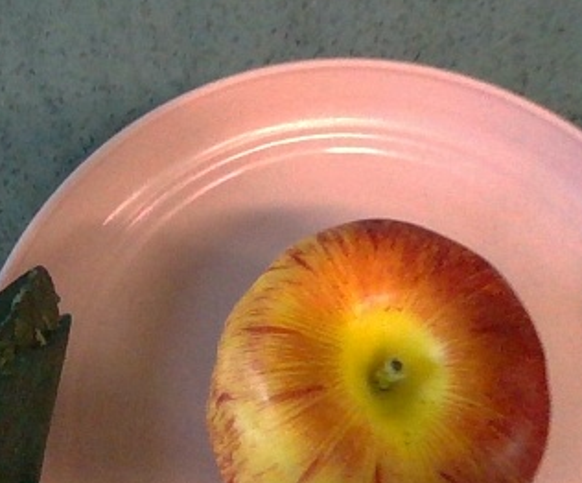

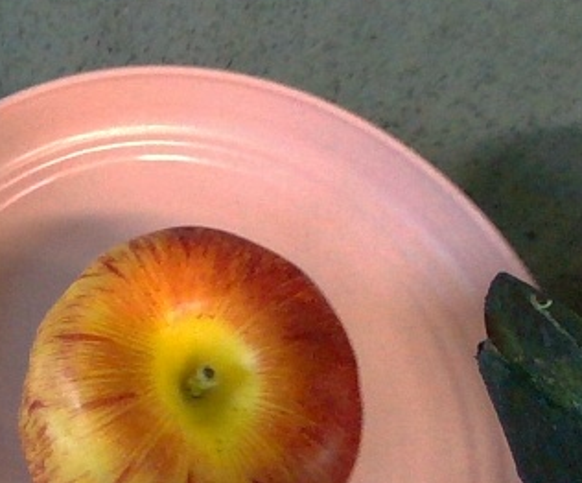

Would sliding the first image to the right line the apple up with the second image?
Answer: no
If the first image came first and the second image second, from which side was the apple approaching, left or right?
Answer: right
